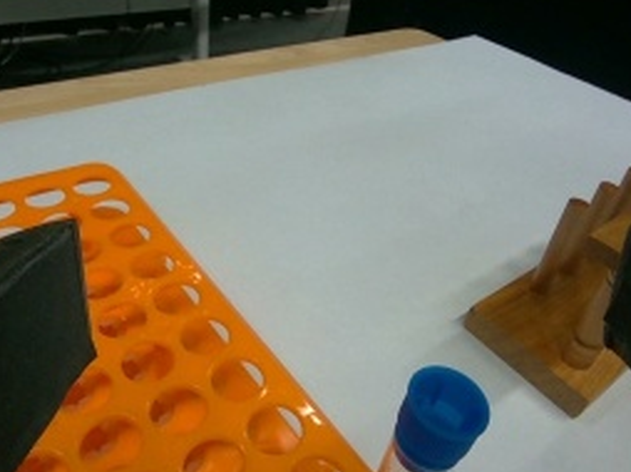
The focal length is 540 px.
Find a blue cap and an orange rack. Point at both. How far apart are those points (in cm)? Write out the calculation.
Blue cap: at (443, 413), depth: about 10.5 cm
Orange rack: at (192, 435), depth: about 16.7 cm
Offset across the image: about 6.8 cm
Depth offset = 16.7 - 10.5 = 6.2 cm
Distance = sqrt(offset across the image^2 + depth offset^2) = sqrt(6.8^2 + 6.2^2) = 9.2 cm
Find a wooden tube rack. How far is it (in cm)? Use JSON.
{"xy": [535, 321], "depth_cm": 27.5}
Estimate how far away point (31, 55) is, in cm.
198.5
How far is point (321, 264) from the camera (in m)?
0.31
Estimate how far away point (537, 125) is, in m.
0.51
